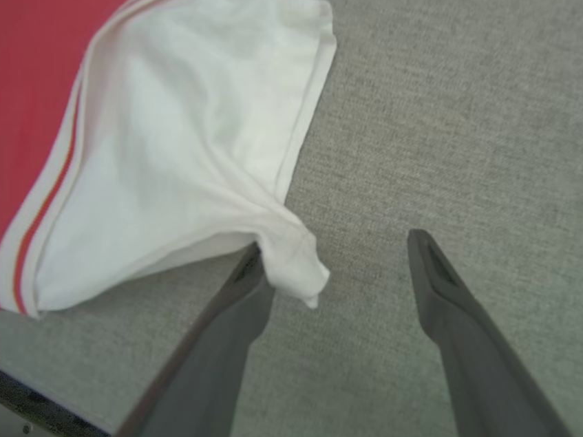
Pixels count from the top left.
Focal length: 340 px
| point (x=457, y=259) depth | 0.111 metres |
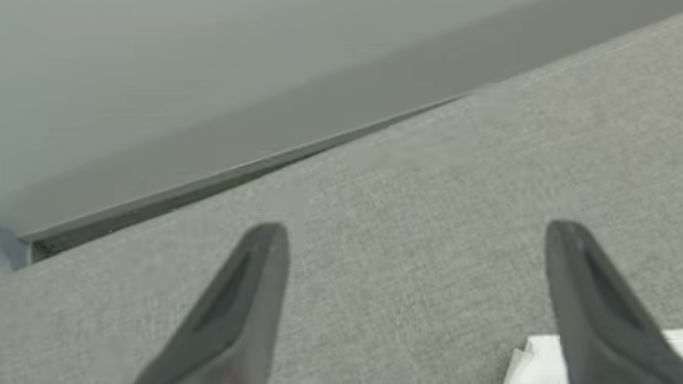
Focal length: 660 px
| point (x=82, y=191) depth | 0.607 metres |
